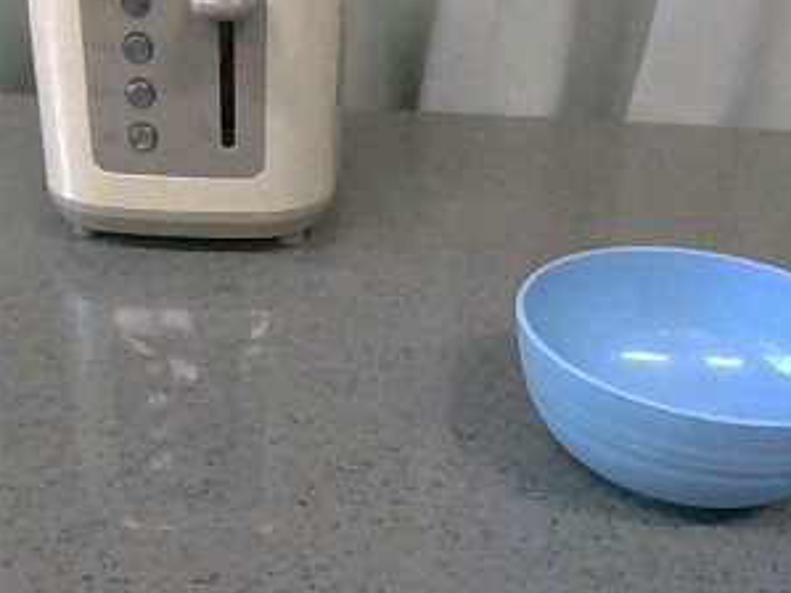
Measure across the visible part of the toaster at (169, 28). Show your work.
True size ~ 14.6 cm
Endpoints: (30, 24), (339, 35)
Apparent size = sqrt((339 - 30)**2 + (35 - 24)**2) = 309 px
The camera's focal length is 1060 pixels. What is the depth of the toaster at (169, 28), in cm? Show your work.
Depth = focal length * true size / apparent size = 1060 * 14.6 / 309 = 50.1 cm
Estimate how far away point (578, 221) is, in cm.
62.2
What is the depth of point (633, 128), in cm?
79.3
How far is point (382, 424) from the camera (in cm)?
41.7
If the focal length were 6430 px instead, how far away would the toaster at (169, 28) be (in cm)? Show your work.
Depth = focal length * true size / apparent size = 6430 * 14.6 / 309 = 303.8 cm
